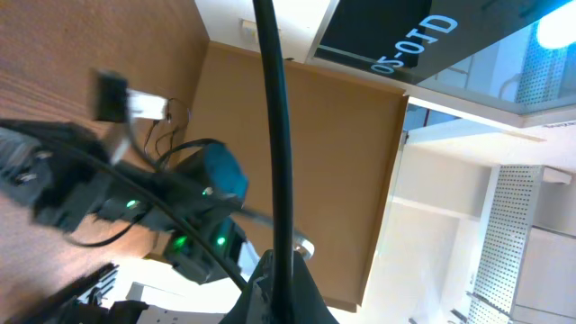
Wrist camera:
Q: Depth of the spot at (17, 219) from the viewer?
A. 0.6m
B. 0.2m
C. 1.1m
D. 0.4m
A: D.
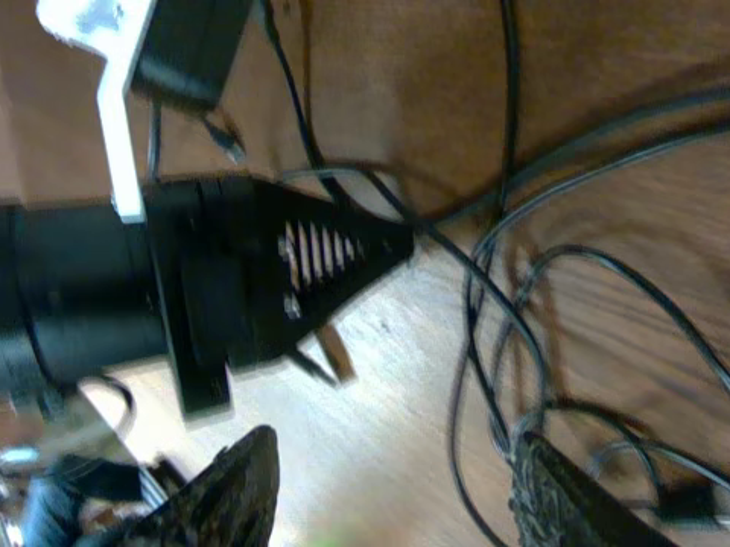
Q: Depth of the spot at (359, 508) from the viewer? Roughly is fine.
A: 0.3m
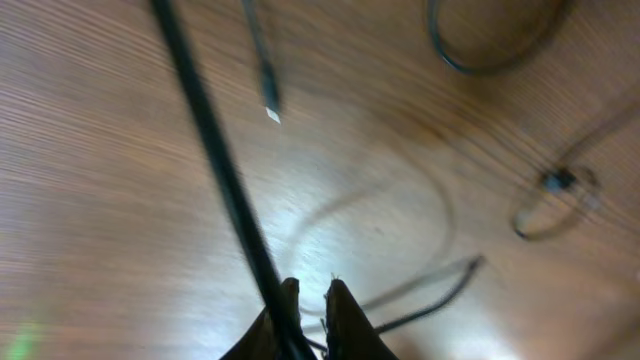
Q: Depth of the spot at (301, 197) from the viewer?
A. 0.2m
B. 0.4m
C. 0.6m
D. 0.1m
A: A.
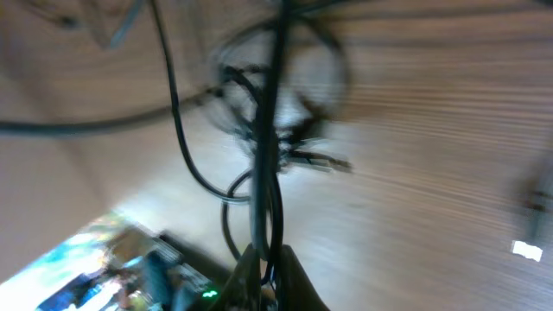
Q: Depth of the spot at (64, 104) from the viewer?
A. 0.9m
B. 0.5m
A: B.
